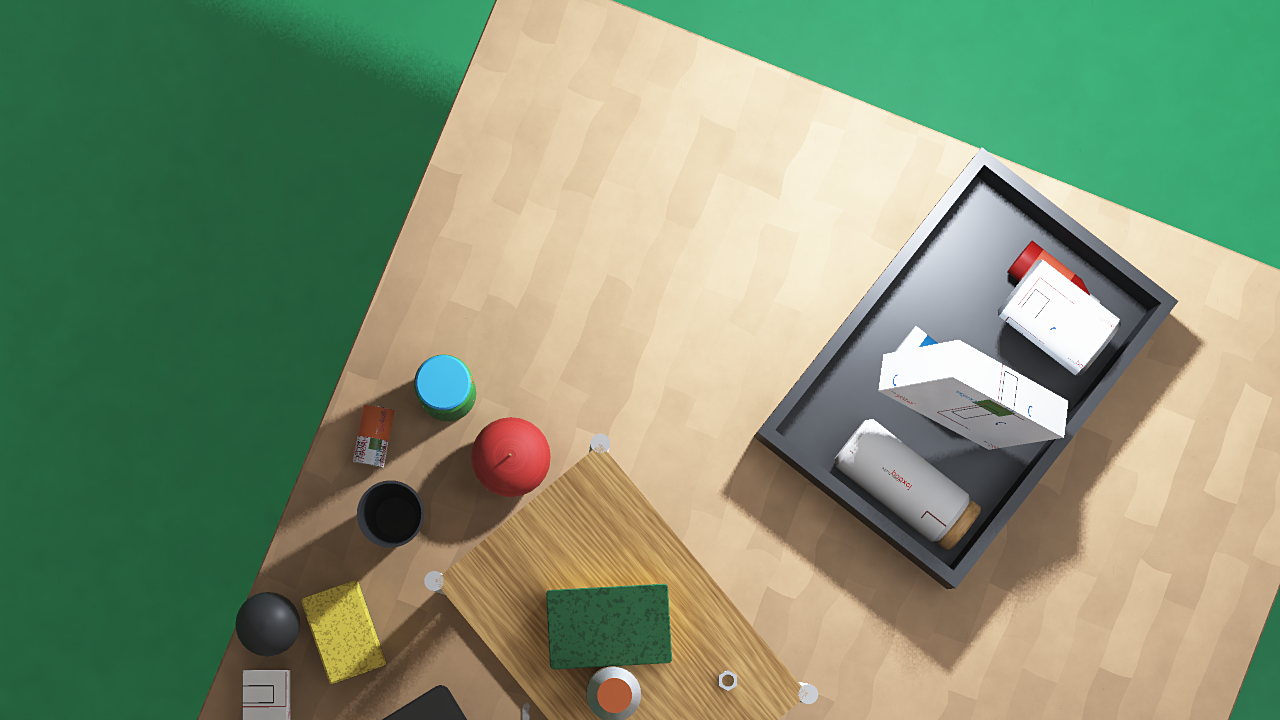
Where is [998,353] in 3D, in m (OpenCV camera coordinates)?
(0.381, -0.007, 3.284)

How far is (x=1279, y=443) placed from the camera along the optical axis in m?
3.287

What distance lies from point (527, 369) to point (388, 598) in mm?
282

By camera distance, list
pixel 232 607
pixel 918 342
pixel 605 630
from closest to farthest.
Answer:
pixel 605 630 → pixel 918 342 → pixel 232 607

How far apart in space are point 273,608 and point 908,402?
68.5 centimetres

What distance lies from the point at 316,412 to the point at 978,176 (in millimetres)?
1185

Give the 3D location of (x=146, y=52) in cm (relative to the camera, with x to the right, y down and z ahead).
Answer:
(-66.5, -41.5, 417.2)

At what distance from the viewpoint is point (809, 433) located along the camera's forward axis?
3.271 meters

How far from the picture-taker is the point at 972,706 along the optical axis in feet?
10.675

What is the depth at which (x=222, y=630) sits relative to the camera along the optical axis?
410.7 centimetres

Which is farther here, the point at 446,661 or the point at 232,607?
the point at 232,607

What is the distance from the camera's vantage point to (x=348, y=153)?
4.167 metres

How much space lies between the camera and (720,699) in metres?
2.781

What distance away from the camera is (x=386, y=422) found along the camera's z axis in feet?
10.613

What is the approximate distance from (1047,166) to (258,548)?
46.44 inches

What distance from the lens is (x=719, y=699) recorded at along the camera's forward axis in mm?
2781

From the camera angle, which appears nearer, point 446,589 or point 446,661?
point 446,589
